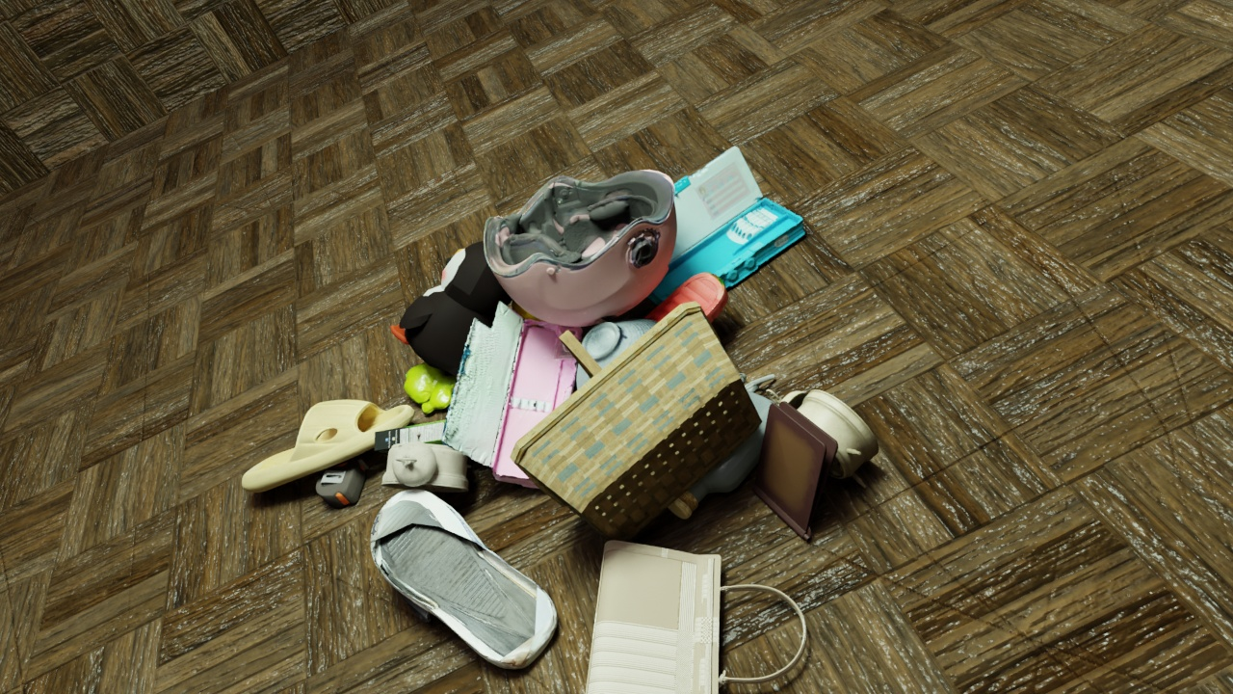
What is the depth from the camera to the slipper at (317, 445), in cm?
120.0
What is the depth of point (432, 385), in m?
1.24
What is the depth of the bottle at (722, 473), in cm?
97.8
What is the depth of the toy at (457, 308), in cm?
122.8
